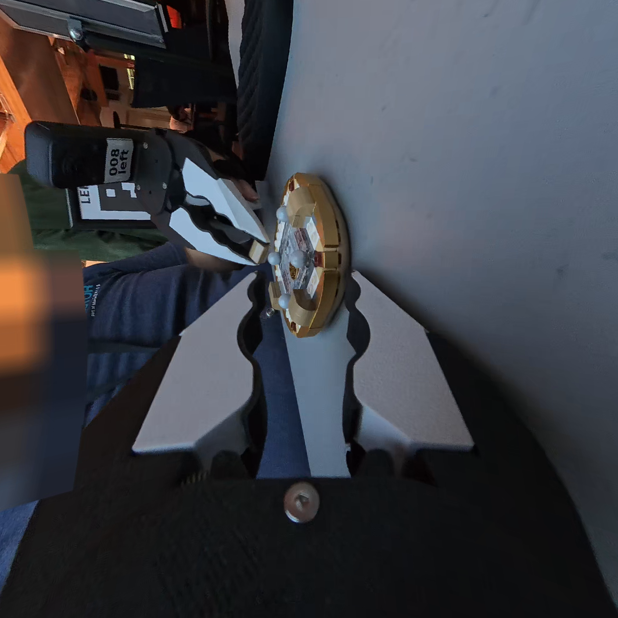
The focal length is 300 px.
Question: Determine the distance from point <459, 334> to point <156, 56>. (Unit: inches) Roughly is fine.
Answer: 32 inches

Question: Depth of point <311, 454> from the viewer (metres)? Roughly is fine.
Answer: 0.24 metres

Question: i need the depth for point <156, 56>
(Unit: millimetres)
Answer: 590 millimetres

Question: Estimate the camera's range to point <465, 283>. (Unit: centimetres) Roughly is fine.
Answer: 9 centimetres

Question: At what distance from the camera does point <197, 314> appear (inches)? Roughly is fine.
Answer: 14 inches

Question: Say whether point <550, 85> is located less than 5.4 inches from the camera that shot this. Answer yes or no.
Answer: yes

